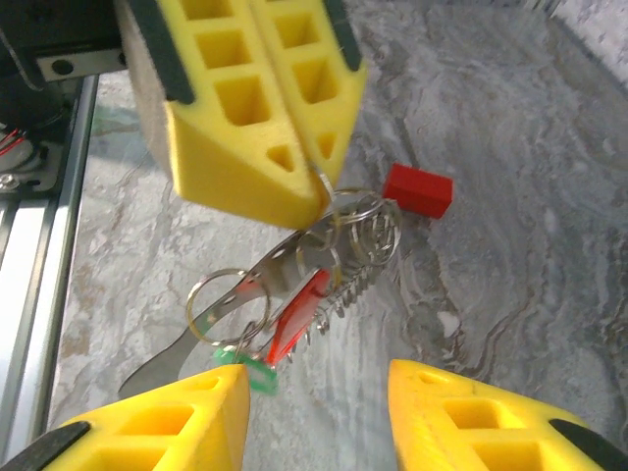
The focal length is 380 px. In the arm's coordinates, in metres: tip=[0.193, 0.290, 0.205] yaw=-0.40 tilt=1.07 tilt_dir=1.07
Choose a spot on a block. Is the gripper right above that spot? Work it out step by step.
Block: at (417, 191)
Spot straight below the gripper: (270, 458)
Gap right in the image ~ 0.122 m
Gap up in the image ~ 0.210 m
Image right, in the arm's axes = (cos(yaw), sin(yaw)) = (cos(-0.40), sin(-0.40)) = (0.921, -0.389)
Image up, in the arm's axes = (-sin(yaw), cos(yaw)) = (0.389, 0.921)
Move = gap right * image right + gap up * image up = 0.122 * (0.921, -0.389) + 0.210 * (0.389, 0.921) = (0.194, 0.146) m
Goal = tip + move = (0.193, 0.290) + (0.194, 0.146) = (0.387, 0.436) m
Distance to move = sqrt(0.194**2 + 0.146**2) = 0.243 m
Lined up (within 0.02 m)? 0.243 >= 0.02, so no
